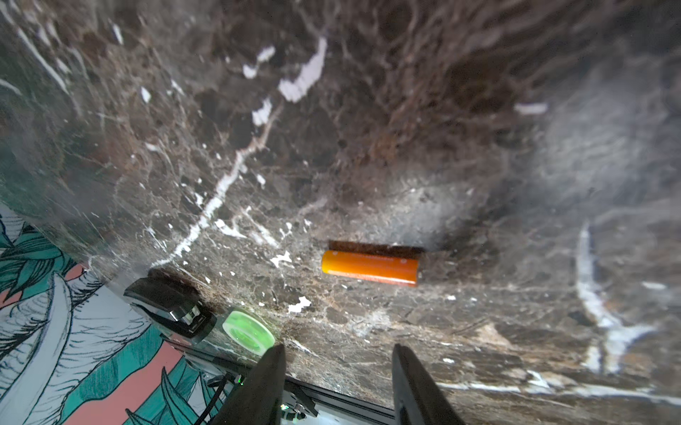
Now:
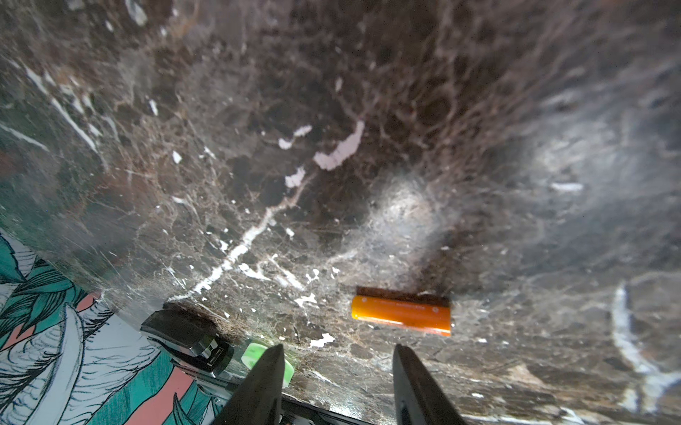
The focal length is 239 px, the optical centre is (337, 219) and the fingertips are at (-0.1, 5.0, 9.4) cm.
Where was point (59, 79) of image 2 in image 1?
[22, 4]
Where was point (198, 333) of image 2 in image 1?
[180, 299]
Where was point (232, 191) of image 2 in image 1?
[202, 133]
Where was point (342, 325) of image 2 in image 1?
[317, 286]
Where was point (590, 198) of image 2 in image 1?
[553, 122]
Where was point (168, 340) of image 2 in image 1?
[150, 304]
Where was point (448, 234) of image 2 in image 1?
[414, 174]
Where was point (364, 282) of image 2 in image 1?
[335, 235]
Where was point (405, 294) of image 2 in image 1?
[375, 247]
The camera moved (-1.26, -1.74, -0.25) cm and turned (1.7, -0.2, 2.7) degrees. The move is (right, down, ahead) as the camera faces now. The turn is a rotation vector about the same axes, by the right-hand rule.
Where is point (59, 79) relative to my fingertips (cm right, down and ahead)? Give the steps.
Match in image 1: (22, 4)
Lens distortion: small, but non-square pixels can throw off triangulation
Estimated depth ≈ 10.6 cm
Right of the camera ≈ -12.4 cm
Down from the camera ≈ -5.9 cm
From the fingertips = (right, down, depth) − fingertips = (-12.4, -5.9, 10.6) − (-0.1, 5.0, 9.4) = (-12.3, -10.9, 1.2) cm
Between the fingers? no
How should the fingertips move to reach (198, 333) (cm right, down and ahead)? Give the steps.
Match in image 1: (180, 299)
Lens distortion: small, but non-square pixels can throw off triangulation
Estimated depth ≈ 22.3 cm
Right of the camera ≈ -13.0 cm
Down from the camera ≈ 10.0 cm
From the fingertips = (right, down, depth) − fingertips = (-13.0, 10.0, 22.3) − (-0.1, 5.0, 9.4) = (-12.9, 5.0, 12.9) cm
Between the fingers? no
